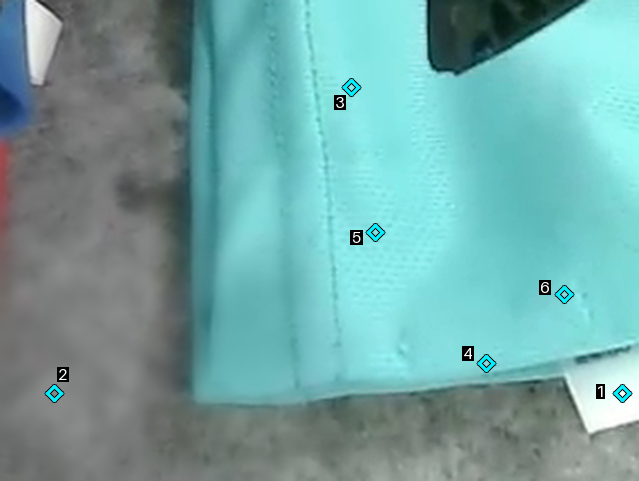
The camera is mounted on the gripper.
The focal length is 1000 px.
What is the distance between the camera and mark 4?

roughly 16.4 cm

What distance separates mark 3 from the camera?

roughly 19.0 cm

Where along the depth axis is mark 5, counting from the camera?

roughly 17.5 cm

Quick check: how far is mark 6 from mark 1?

roughly 1.8 cm

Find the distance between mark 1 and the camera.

roughly 16.3 cm

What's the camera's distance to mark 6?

roughly 16.9 cm

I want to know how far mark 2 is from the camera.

roughly 16.9 cm

